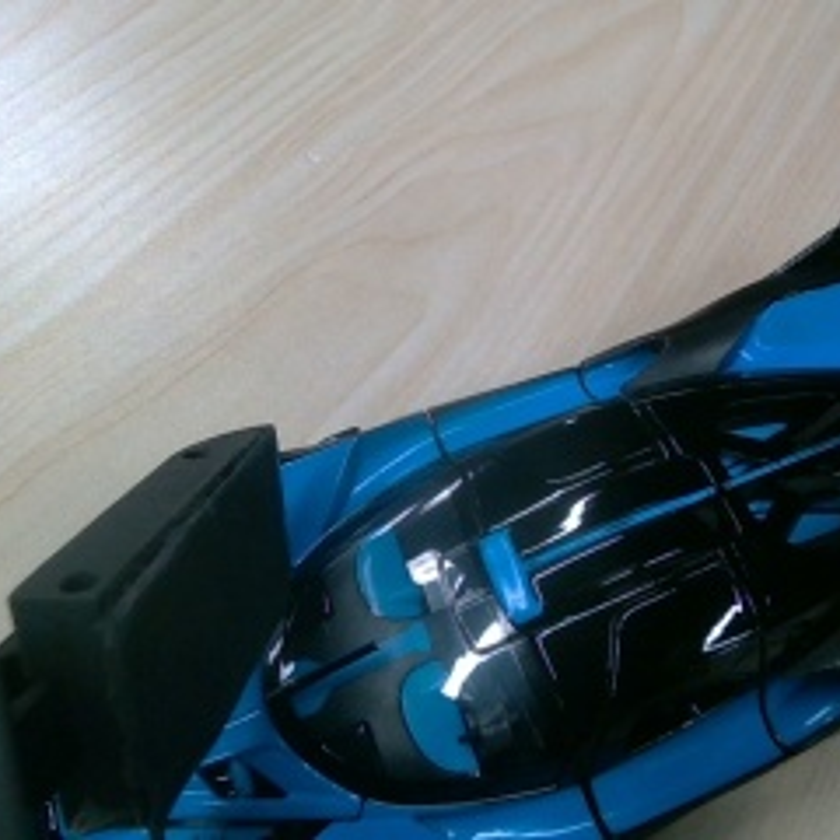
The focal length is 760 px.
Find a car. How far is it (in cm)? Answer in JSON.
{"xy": [596, 621], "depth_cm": 9.2}
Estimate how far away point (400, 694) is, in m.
0.095
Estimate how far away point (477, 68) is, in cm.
19.4
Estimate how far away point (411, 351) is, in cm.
15.0
